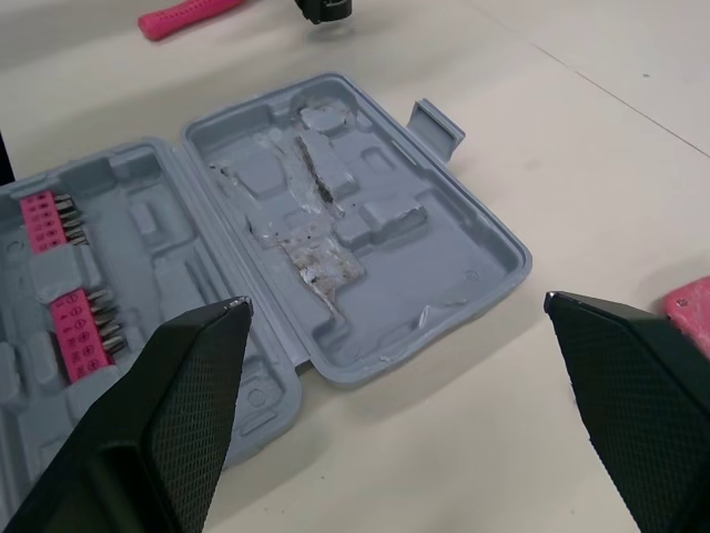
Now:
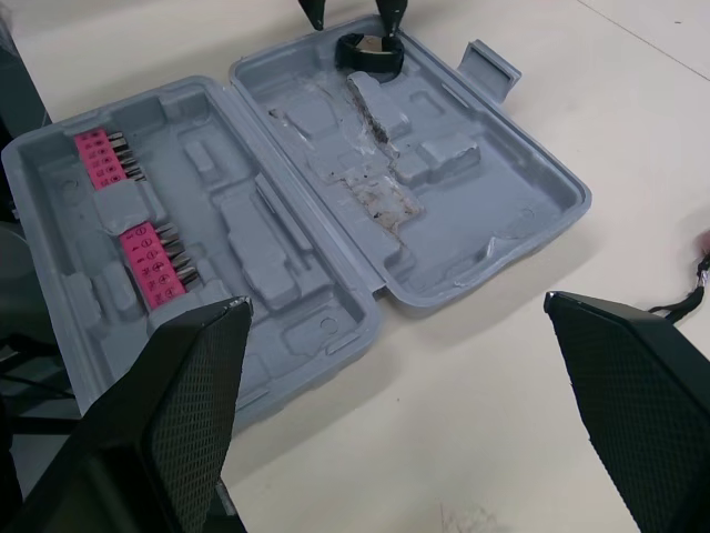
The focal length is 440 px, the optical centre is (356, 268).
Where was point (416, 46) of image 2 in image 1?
[369, 102]
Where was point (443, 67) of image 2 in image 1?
[393, 124]
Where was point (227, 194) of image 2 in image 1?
[169, 257]
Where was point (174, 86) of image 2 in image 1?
[125, 146]
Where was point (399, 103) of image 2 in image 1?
[347, 162]
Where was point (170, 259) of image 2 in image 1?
[98, 328]
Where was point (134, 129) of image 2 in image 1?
[85, 189]
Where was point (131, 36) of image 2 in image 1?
[97, 92]
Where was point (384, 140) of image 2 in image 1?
[329, 200]
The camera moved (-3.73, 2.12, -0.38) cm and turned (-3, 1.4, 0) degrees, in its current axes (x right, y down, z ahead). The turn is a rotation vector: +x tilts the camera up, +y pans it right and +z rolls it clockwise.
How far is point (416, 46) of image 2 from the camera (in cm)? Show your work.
Match in image 1: (369, 102)
Lens distortion: small
With the camera's turn undone = (369, 102) rotated by (3, -1.4, 0) degrees = (358, 75)
Disparity in x = 358 - 416 = -58 px
Pixels from centre = 358 - 356 = 2 px
Depth = (focal length × move right - pixels from centre × move ahead) / disparity = (440 × (-3.73) - 2 × (-0.38)) / (-58) = (-1641.2 - (-0.76)) / (-58) = -1640.44 / (-58) = 28.3 cm
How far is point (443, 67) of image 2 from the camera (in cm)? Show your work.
Match in image 1: (393, 124)
Lens distortion: small
With the camera's turn undone = (393, 124) rotated by (3, -1.4, 0) degrees = (383, 98)
Disparity in x = 383 - 443 = -60 px
Pixels from centre = 383 - 356 = 27 px
Depth = (focal length × move right - pixels from centre × move ahead) / disparity = (440 × (-3.73) - 27 × (-0.38)) / (-60) = (-1641.2 - (-10.26)) / (-60) = -1630.94 / (-60) = 27.2 cm
